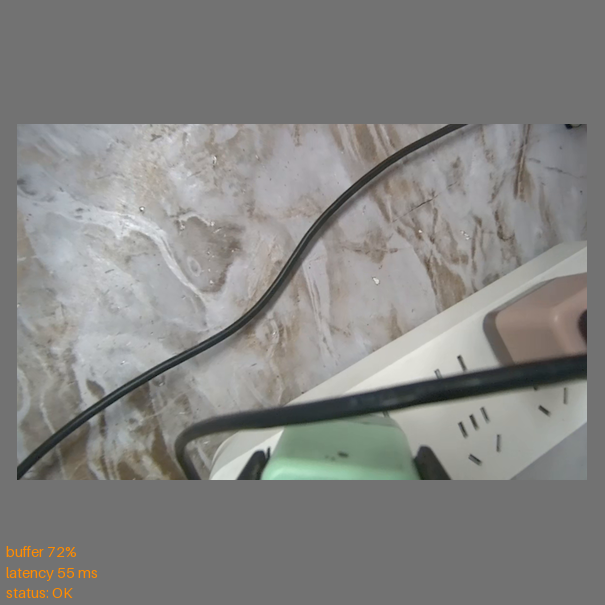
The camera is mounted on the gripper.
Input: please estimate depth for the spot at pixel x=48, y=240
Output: 160 mm
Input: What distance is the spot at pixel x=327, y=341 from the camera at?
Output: 168 mm
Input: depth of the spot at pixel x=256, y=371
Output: 166 mm
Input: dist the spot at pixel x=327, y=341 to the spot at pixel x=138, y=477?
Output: 103 mm
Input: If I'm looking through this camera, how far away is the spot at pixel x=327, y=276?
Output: 168 mm
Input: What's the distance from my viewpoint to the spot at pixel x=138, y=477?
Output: 163 mm
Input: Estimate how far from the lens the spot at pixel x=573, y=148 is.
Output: 178 mm
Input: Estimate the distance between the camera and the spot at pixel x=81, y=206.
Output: 161 mm
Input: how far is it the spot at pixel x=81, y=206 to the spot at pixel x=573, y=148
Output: 274 mm
